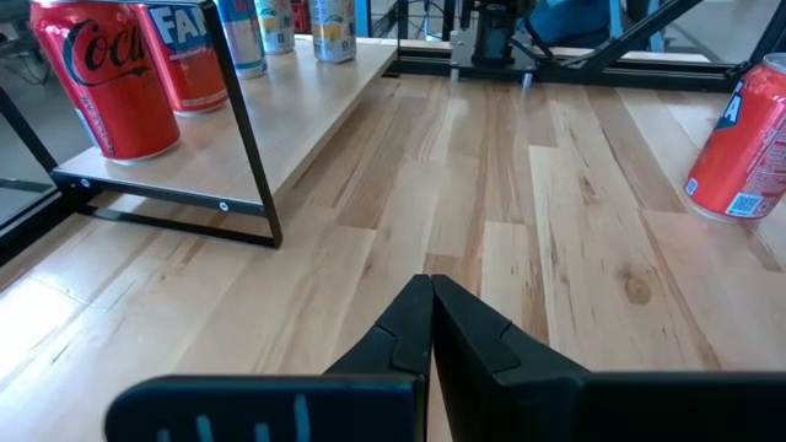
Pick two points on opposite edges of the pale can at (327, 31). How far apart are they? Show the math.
True size ≈ 5.5 cm
Edge pixels: (312, 31), (355, 31)
Size in the image = 355 - 312 = 43 px
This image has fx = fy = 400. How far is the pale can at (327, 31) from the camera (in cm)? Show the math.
Distance = focal length * true size / size in the image = 400 * 5.5 / 43 = 51.2 cm
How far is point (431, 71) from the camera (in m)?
0.621
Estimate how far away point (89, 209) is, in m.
0.359
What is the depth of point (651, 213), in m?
0.353
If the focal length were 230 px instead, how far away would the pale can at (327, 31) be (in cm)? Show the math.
Distance = focal length * true size / size in the image = 230 * 5.5 / 43 = 29.4 cm
